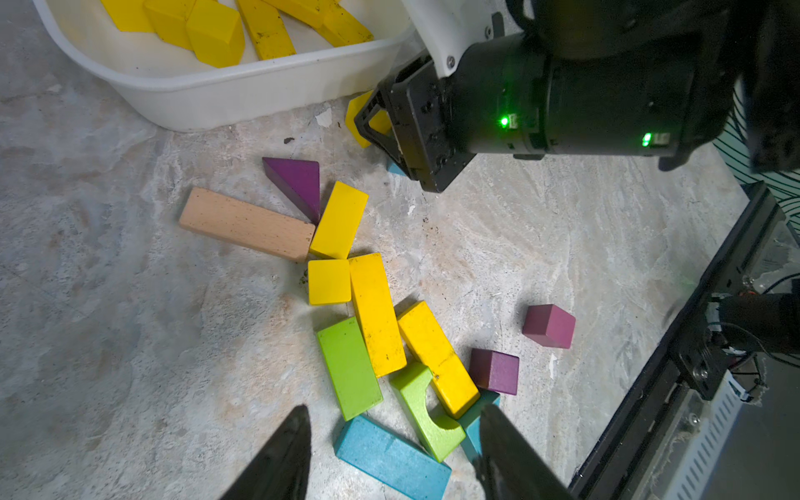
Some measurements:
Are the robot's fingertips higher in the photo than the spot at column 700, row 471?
Yes
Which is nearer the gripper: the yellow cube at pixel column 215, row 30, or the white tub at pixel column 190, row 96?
The white tub
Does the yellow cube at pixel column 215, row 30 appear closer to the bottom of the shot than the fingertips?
No
